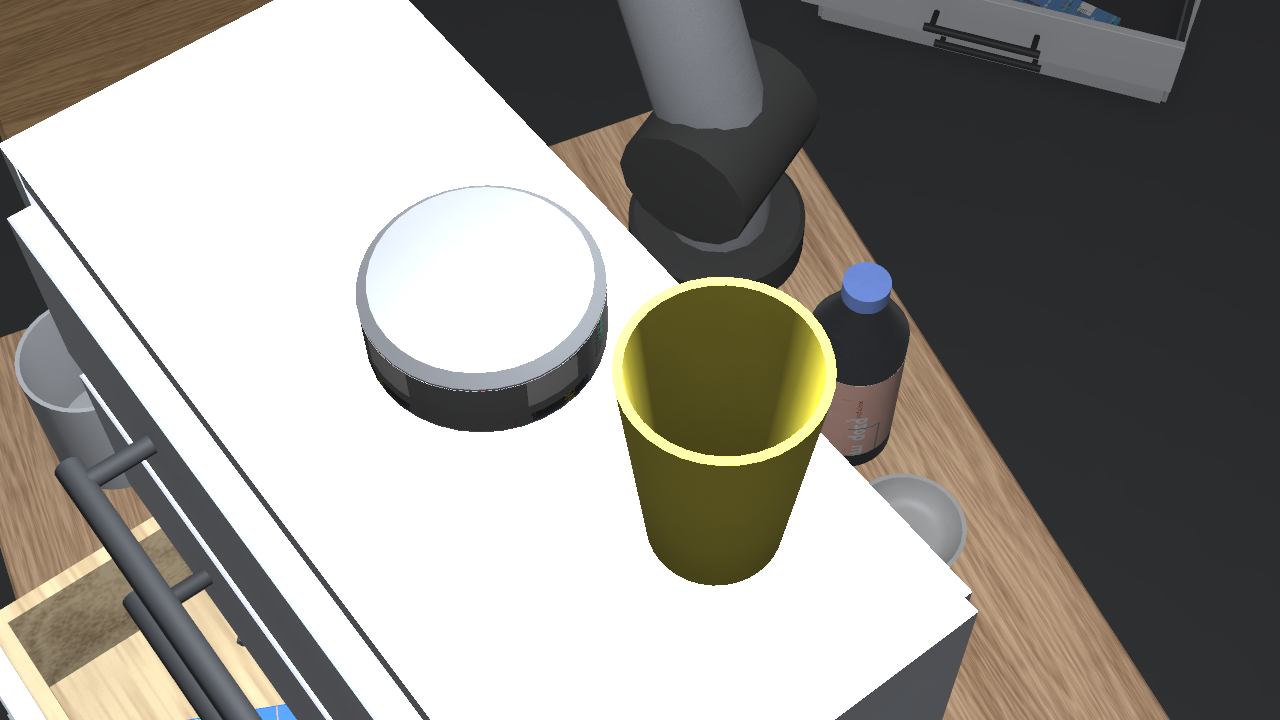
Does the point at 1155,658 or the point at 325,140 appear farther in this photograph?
the point at 1155,658

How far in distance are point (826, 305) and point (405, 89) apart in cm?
51.5

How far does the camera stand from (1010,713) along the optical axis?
1193 millimetres

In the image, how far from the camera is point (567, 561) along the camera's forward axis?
0.623m

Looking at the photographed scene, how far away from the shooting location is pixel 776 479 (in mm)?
552

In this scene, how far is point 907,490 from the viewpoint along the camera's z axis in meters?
1.269

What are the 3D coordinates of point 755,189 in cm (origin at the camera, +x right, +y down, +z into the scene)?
(7.6, -11.3, 126.0)

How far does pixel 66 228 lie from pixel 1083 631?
2.476 feet

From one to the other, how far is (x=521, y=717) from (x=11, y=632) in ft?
1.274

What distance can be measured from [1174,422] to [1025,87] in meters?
0.569

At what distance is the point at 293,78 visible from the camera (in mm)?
737

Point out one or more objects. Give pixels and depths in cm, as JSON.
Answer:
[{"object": "cup", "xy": [721, 402], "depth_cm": 61.1}]

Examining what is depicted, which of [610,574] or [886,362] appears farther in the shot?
[886,362]

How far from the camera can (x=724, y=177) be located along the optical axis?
48.70 inches

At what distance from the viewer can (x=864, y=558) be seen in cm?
62.3

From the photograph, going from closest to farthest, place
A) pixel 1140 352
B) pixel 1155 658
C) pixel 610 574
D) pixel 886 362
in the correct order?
pixel 610 574 → pixel 886 362 → pixel 1155 658 → pixel 1140 352

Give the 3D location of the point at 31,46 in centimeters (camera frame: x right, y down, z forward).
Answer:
(-68.0, -35.0, 213.2)

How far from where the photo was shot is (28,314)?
2492 millimetres
